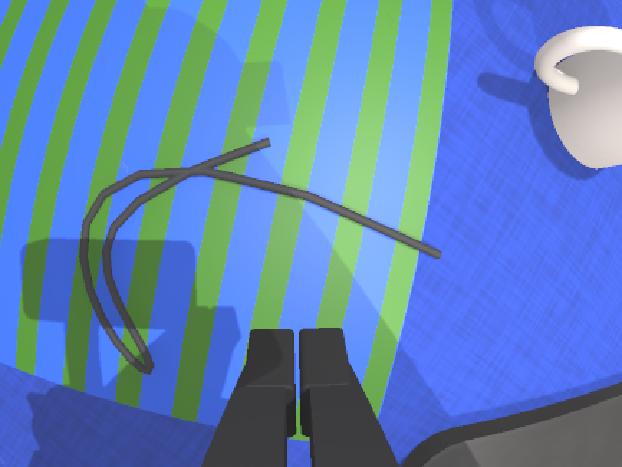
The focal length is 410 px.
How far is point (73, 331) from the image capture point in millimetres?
156

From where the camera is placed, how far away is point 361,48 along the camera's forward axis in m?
0.172

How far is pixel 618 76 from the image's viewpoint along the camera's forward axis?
0.135 meters

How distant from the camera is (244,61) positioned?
16.5 centimetres

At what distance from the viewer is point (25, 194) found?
152 millimetres

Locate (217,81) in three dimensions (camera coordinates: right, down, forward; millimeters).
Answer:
(-40, -65, 164)

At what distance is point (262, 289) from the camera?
0.549 feet

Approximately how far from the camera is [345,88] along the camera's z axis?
6.74 inches

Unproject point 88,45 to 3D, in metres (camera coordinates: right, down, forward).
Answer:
(-0.102, -0.087, 0.155)

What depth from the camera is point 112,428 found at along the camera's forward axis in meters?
0.159

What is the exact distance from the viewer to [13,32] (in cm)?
14.8

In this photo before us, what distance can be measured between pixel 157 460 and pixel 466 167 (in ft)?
0.655

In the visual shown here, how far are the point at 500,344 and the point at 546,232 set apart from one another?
0.062 m

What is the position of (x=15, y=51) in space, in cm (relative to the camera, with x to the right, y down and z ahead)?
(-14.5, -8.9, 14.9)
